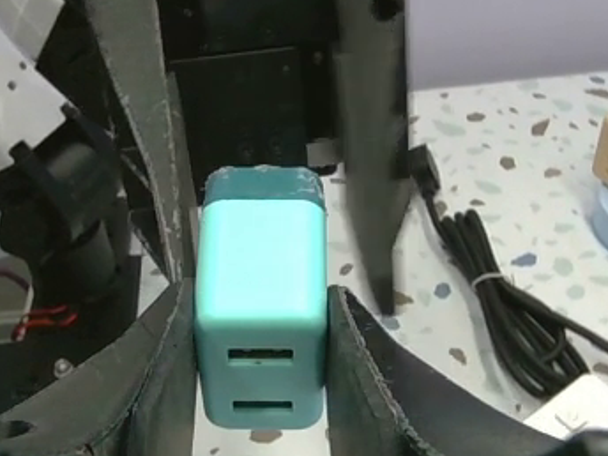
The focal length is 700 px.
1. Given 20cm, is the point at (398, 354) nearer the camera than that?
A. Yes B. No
A.
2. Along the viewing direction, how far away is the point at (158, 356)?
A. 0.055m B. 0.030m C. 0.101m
C.
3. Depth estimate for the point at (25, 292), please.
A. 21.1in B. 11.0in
A.
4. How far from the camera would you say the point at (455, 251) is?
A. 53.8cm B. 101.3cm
A.
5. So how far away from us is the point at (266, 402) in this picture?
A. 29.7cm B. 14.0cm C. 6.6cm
B.
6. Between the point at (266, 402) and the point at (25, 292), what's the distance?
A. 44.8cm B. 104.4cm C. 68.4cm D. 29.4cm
A.
